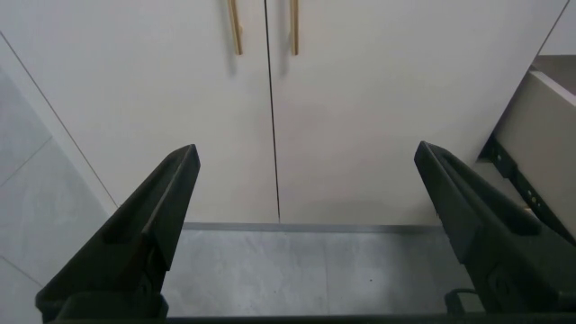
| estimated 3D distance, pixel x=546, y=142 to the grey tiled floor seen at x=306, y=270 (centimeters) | 60.3 |
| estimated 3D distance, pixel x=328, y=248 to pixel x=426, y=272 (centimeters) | 26.9 |
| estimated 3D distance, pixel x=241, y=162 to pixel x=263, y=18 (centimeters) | 29.5 |
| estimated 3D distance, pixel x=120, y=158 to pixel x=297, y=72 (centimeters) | 42.1 |
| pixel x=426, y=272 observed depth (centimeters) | 79.6 |
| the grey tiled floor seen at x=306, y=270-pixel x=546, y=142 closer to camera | pixel x=546, y=142 |
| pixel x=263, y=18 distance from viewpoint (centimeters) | 42.1 |
